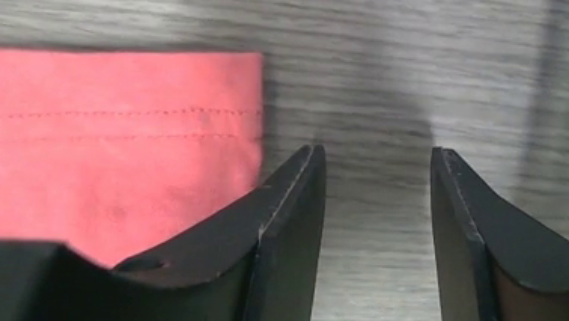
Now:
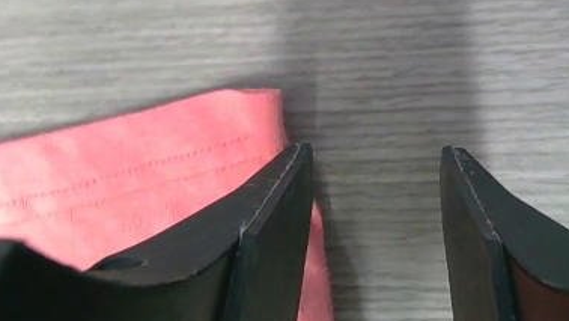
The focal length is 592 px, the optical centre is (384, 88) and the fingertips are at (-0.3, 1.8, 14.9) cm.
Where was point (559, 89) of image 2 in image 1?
[467, 38]
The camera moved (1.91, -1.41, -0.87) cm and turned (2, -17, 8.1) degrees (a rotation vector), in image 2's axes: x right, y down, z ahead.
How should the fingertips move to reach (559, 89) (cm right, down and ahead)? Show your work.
In image 1: (467, 38)
Lens distortion: small
Without the rotation = (467, 38) rotated by (-2, 17, -8.1) degrees = (651, 30)
Shift in x = 651 − 559 = 92 px
Pixels from centre = 651 − 384 = 267 px
Depth = (focal length × move right − pixels from centre × move ahead) / shift = (592 × 1.91 − 267 × (-0.87)) / 92 = (1130.72 − (-232.29)) / 92 = 1363.01 / 92 = 14.8 cm
Right of the camera = (x − centre x) × depth / focal length = (559 − 384) × 14.8 / 592 = 4.4 cm
Down from the camera = (y − centre y) × depth / focal length = (89 − 88) × 14.8 / 592 = 0.0 cm
Offset = (right, down, depth) − fingertips = (4.4, 0.0, 14.8) − (-0.3, 1.8, 14.9) = (4.7, -1.8, -0.1) cm
Between the fingers? maybe
